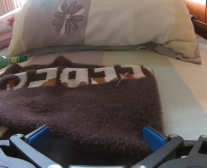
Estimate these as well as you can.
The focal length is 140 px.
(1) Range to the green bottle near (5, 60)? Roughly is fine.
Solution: That's 17 in.
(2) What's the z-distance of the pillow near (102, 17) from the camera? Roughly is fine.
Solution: The camera is 14 in from the pillow near (102, 17).
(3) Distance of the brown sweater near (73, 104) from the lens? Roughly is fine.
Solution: About 8 in from the camera.
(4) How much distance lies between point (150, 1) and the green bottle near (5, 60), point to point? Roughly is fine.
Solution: Straight line: 20 in.
